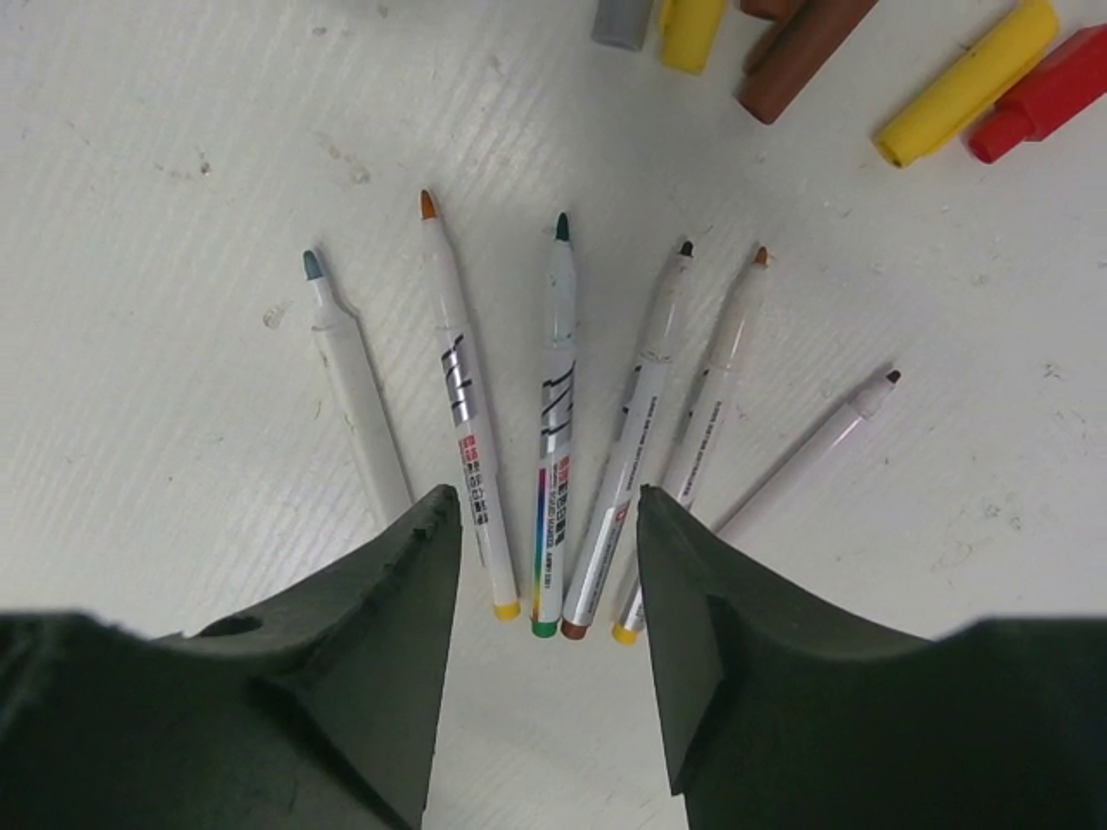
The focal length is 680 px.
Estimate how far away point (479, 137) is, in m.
0.173
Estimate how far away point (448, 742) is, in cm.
25.5
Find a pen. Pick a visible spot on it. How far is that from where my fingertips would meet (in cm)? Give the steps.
Where the fingertips would meet: pixel (549, 499), depth ≈ 14.9 cm
Pen: pixel (471, 414), depth ≈ 19.4 cm
Forward = object depth − fingertip depth = 19.4 − 14.9 = 4.5 cm
Right of the fingertips ≈ -2.3 cm
Down from the fingertips ≈ -1.9 cm
Total distance = √(forward² + right² + down²) = √(4.5² + (-2.3)² + (-1.9)²) = 5.4 cm
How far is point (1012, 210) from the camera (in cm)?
17.5
